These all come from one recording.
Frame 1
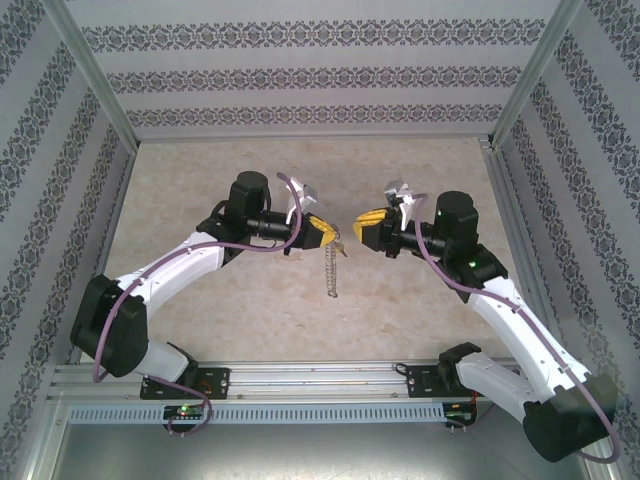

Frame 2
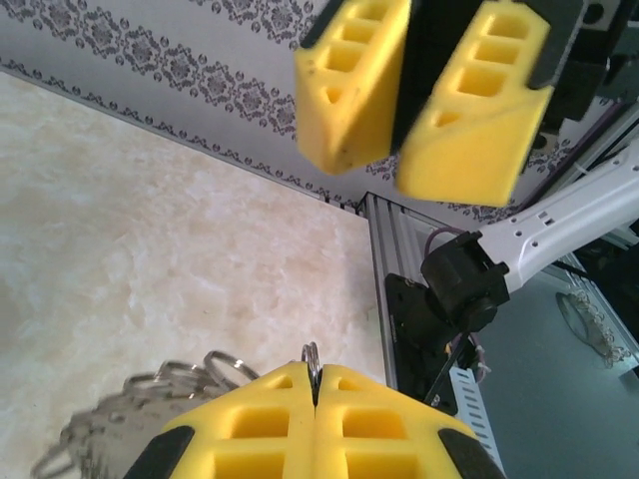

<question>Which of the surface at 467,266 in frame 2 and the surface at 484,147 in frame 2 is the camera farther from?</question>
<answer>surface at 467,266 in frame 2</answer>
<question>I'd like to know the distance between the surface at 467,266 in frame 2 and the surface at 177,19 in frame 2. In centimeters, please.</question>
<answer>52.8</answer>
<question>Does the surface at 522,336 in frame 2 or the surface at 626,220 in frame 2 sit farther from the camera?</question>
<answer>surface at 522,336 in frame 2</answer>
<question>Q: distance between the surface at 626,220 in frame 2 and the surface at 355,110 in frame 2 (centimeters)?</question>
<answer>38.8</answer>
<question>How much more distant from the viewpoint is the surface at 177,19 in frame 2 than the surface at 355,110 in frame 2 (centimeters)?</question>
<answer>46.0</answer>
